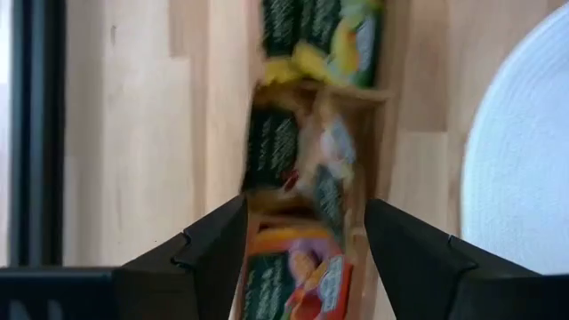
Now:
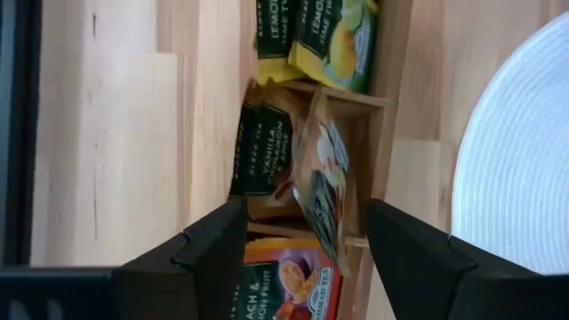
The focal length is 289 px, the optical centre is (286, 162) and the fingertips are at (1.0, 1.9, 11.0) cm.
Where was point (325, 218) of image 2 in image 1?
[330, 210]
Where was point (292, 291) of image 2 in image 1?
[302, 279]
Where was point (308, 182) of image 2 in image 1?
[314, 176]
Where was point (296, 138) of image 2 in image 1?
[302, 134]
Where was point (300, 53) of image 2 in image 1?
[304, 54]
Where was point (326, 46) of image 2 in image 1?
[329, 45]
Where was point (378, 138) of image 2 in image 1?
[382, 130]
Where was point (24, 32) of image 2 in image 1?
[53, 47]
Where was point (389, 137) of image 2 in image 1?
[394, 129]
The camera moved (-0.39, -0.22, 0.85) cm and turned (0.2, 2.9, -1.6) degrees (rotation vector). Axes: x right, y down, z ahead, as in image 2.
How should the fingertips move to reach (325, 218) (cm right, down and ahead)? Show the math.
Same point in image 1: (330, 210)
Lens distortion: small
With the camera's turn undone = (330, 210) rotated by (-0.2, -2.9, 1.6) degrees = (314, 212)
Disparity in x = 314 - 325 = -11 px
Pixels from centre = 314 - 286 = 28 px
Depth = (focal length · move right - pixels from centre · move ahead) / disparity = (289 · (-0.39) - 28 · 0.85) / (-11) = (-112.71 - 23.8) / (-11) = -136.51 / (-11) = 12.4 cm
Right of the camera = (x - centre x) · depth / focal length = (325 - 286) · 12.4 / 289 = 1.7 cm
Down from the camera = (y - centre y) · depth / focal length = (218 - 162) · 12.4 / 289 = 2.4 cm
From the fingertips = (right, down, depth) - fingertips = (1.7, 2.4, 12.4) - (1.0, 1.9, 11.0) = (0.7, 0.5, 1.4) cm
Between the fingers? maybe
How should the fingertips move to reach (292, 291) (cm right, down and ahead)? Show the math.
Same point in image 1: (302, 279)
Lens distortion: small
With the camera's turn undone = (302, 279) rotated by (-0.2, -2.9, 1.6) degrees = (284, 280)
Disparity in y = 280 - 291 = -11 px
Pixels from centre = 280 - 162 = 118 px
Depth = (focal length · move down - pixels from centre · move ahead) / disparity = (289 · (-0.22) - 118 · 0.85) / (-11) = (-63.58 - 100.3) / (-11) = -163.88 / (-11) = 14.9 cm
Right of the camera = (x - centre x) · depth / focal length = (292 - 286) · 14.9 / 289 = 0.3 cm
Down from the camera = (y - centre y) · depth / focal length = (291 - 162) · 14.9 / 289 = 6.7 cm
From the fingertips = (right, down, depth) - fingertips = (0.3, 6.7, 14.9) - (1.0, 1.9, 11.0) = (-0.7, 4.8, 3.9) cm
Between the fingers? no
